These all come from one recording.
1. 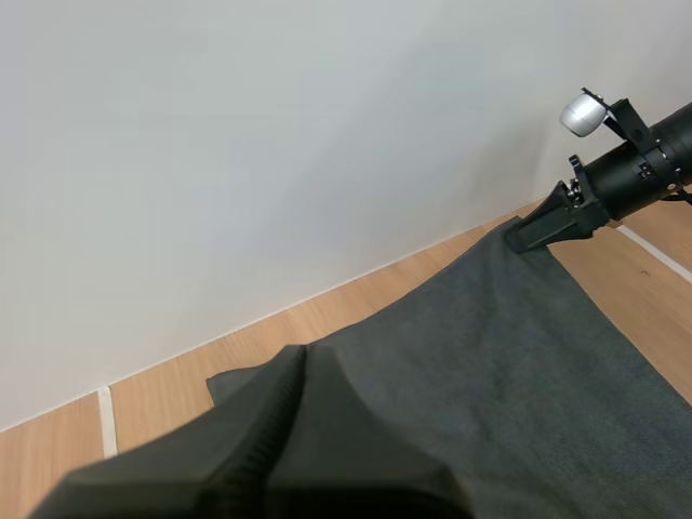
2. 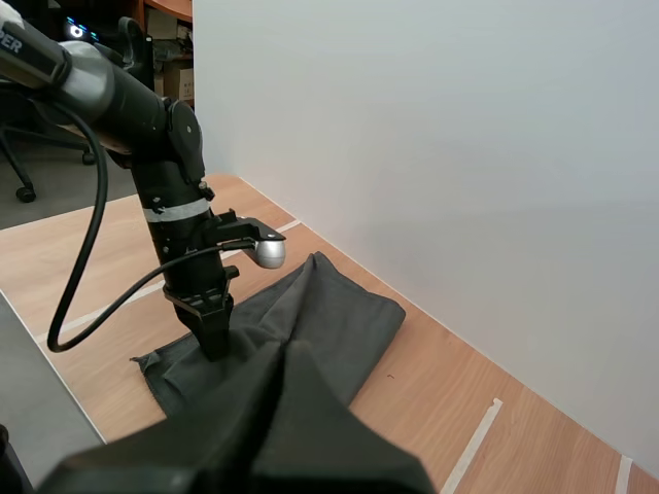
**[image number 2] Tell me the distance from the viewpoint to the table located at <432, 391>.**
53.4 cm

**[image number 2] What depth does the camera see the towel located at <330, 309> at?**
59.5 cm

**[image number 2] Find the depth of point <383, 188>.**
61.1 cm

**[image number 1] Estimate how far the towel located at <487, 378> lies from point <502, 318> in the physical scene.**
7.3 cm

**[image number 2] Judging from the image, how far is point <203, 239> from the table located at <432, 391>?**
36.1 cm

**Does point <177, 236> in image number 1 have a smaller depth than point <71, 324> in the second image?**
yep

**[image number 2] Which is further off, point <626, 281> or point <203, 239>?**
point <626, 281>

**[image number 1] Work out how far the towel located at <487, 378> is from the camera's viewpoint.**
41.3 cm

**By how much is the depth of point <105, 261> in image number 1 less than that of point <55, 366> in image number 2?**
10.4 cm

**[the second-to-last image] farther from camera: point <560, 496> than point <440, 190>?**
nope

